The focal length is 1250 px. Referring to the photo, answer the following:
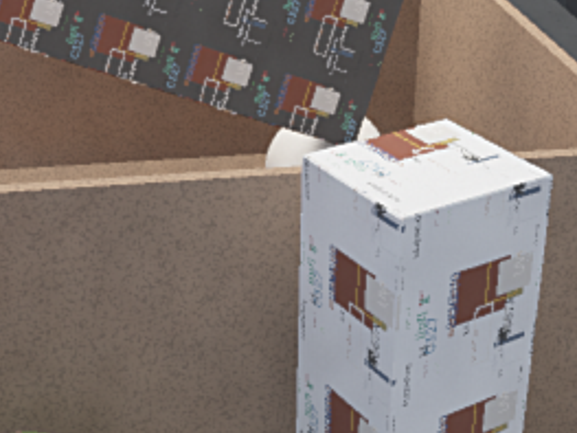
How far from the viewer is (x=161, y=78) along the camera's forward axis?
28.04 inches

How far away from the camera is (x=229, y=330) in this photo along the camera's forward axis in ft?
1.890

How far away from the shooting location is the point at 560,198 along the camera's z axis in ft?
1.894

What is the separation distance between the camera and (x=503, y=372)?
1.698ft

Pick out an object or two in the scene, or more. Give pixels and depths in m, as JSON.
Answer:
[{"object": "box", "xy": [413, 359], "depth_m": 0.483}]

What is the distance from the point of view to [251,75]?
2.379 ft

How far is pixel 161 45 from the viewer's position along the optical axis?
2.324 feet

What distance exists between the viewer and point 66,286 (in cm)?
55.0
